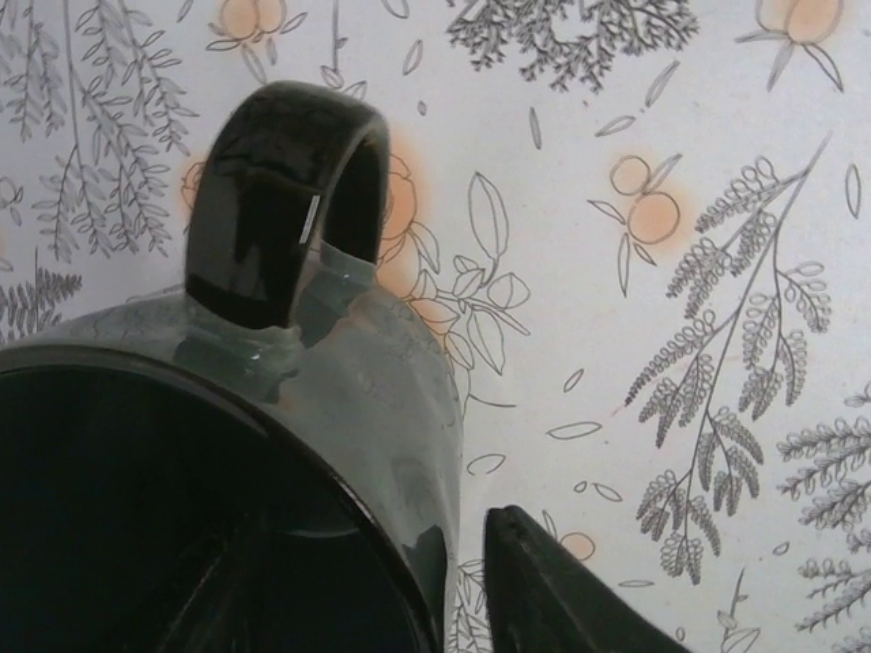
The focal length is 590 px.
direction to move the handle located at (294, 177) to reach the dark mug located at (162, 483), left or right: left
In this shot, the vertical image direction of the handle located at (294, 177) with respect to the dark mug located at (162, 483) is up.
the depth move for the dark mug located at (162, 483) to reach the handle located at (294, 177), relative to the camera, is closer
